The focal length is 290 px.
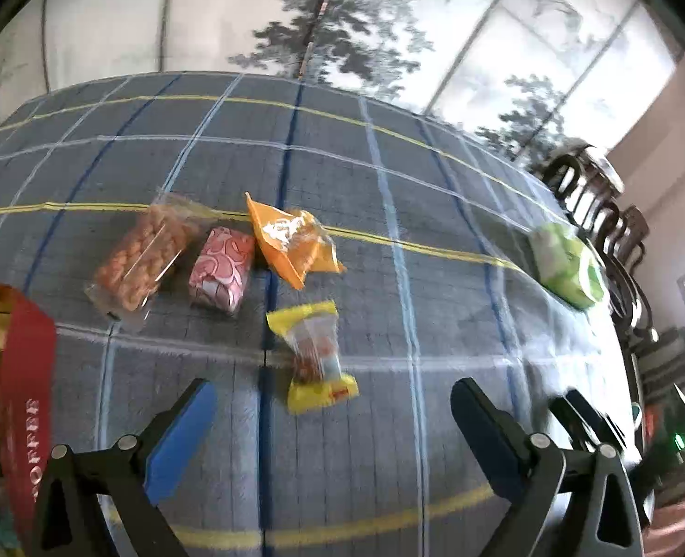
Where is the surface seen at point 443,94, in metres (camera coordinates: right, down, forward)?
(0.380, -0.693, 0.860)

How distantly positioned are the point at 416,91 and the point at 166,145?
0.935m

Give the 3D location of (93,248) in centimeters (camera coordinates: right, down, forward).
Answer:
(-18.8, -2.8, 15.4)

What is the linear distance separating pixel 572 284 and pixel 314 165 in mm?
356

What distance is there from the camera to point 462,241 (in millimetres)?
288

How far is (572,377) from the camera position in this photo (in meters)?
0.250

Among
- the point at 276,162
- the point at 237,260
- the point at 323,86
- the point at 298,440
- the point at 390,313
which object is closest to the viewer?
the point at 298,440

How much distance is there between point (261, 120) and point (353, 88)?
69.5cm

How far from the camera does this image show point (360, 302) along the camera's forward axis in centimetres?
20.6

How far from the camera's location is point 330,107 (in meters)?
0.365

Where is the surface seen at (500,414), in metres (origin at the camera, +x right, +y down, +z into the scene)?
(0.052, 0.043, 0.074)

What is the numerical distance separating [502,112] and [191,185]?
119.5 cm

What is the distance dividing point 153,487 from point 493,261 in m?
0.326

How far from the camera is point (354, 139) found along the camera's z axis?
1.080 ft

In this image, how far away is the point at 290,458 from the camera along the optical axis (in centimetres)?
13.5

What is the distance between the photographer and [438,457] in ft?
0.527

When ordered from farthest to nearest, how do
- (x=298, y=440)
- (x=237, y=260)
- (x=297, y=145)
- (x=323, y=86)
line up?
(x=323, y=86) > (x=297, y=145) > (x=237, y=260) > (x=298, y=440)

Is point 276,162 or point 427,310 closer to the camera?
point 427,310

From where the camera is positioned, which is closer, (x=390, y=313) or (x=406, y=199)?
(x=390, y=313)

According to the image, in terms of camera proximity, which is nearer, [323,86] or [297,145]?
[297,145]

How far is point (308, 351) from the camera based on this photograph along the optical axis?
0.153 meters

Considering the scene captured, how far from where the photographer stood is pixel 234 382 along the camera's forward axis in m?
0.148

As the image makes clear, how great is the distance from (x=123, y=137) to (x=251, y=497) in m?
0.358
